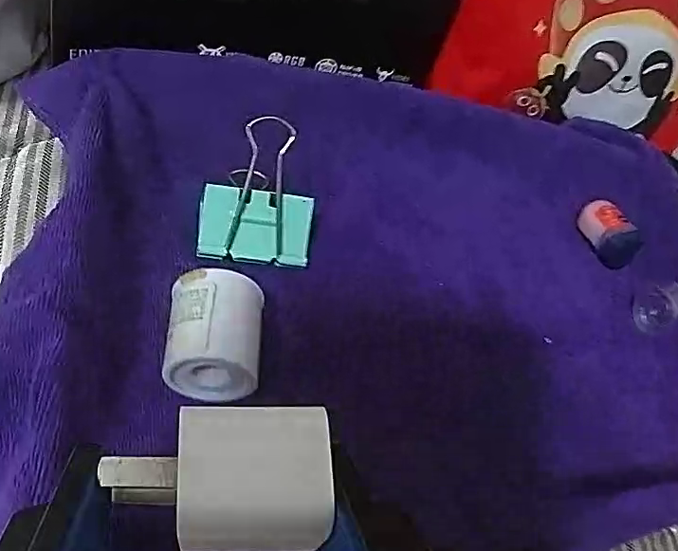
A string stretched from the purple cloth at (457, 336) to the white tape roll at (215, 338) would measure 4.2 in.
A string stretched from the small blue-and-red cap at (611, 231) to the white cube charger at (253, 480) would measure 10.2 in.
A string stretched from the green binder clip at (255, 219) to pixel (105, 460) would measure 5.0 in.
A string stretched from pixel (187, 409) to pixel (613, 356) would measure 8.7 in.
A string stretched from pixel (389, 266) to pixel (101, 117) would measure 5.1 in.
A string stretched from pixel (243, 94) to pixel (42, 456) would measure 7.0 in.
